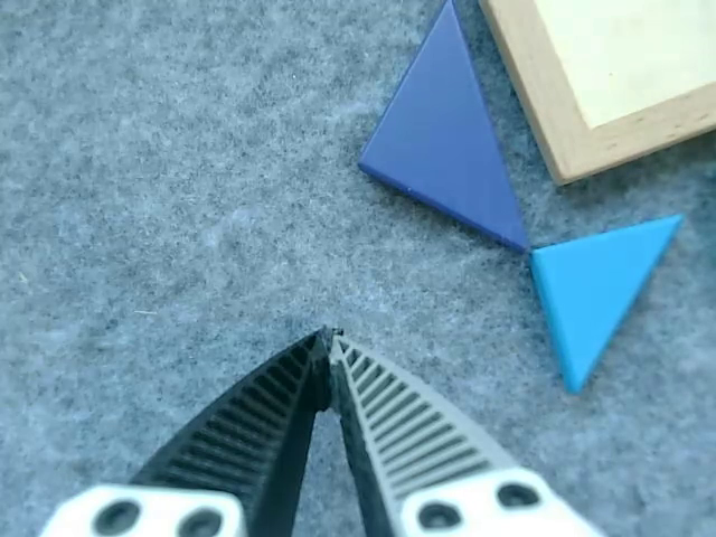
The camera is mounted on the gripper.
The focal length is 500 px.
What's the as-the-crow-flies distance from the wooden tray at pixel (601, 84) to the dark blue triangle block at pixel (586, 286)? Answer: ~49 millimetres
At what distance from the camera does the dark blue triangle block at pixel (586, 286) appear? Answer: ~114 millimetres
